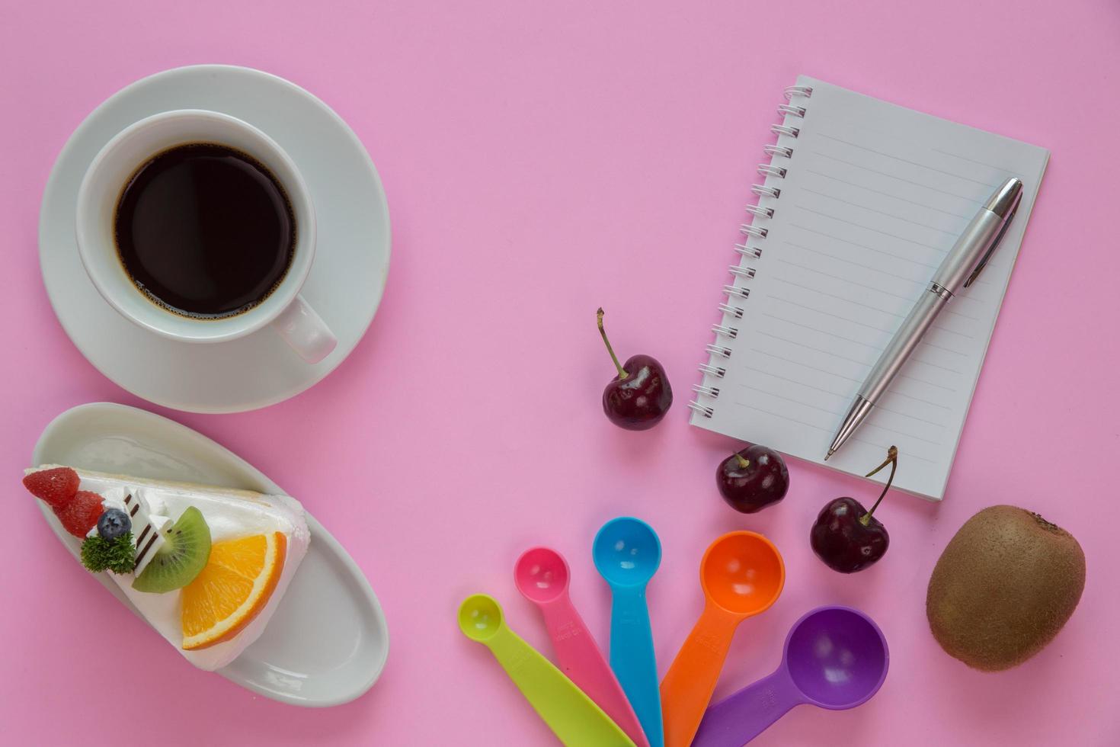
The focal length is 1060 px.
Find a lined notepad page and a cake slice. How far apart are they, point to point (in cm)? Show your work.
Lined notepad page: pixel (867, 284), depth: about 45.1 cm
Cake slice: pixel (183, 553), depth: about 39.6 cm
Offset in the image plane: about 29.0 cm
Depth offset = 45.1 - 39.6 = 5.5 cm
Distance = sqrt(offset in the image plane^2 + depth offset^2) = sqrt(29.0^2 + 5.5^2) = 29.5 cm
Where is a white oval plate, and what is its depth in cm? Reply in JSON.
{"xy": [317, 597], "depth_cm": 44.3}
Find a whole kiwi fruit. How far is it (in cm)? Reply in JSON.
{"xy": [1003, 588], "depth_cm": 41.9}
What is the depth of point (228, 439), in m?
0.445
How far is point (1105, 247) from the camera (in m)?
0.455
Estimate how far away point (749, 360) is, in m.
0.452
